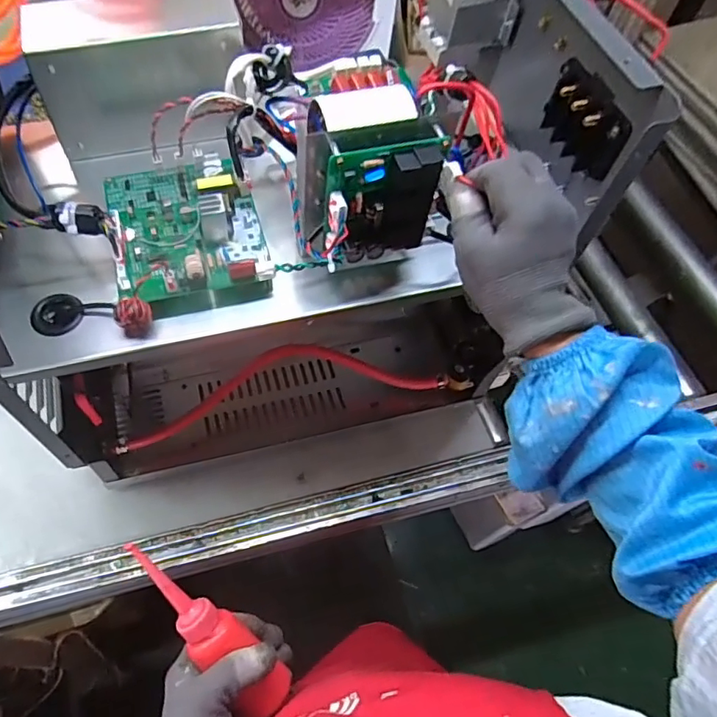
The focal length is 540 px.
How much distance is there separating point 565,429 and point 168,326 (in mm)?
317

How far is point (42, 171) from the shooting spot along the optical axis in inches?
23.07

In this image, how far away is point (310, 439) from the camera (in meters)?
0.743

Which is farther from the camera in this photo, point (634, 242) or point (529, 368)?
point (634, 242)

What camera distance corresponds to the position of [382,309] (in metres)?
0.769

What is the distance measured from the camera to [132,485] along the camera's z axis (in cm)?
63.3

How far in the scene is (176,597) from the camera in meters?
0.364

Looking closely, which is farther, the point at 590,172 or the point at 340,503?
the point at 340,503

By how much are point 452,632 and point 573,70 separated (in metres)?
1.232

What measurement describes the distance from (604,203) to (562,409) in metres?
0.190

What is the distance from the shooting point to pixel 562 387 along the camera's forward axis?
1.186 ft

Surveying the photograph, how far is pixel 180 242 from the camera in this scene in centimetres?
45.2

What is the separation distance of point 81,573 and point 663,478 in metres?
0.591

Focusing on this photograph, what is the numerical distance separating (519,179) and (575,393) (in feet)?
0.471

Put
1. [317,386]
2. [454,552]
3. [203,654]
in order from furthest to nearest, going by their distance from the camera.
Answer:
[454,552]
[317,386]
[203,654]

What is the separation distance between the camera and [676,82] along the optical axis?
40.69 inches

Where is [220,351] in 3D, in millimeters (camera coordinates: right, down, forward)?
(-195, -8, 737)

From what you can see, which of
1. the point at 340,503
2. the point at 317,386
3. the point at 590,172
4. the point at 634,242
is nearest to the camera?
the point at 590,172

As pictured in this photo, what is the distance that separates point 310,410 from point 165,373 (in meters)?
0.207

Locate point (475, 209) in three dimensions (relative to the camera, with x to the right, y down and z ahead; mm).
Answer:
(77, -100, 391)

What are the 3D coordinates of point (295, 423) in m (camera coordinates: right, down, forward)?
(-0.088, 0.091, 0.720)

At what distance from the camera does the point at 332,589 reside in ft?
3.771

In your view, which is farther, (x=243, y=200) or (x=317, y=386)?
(x=317, y=386)
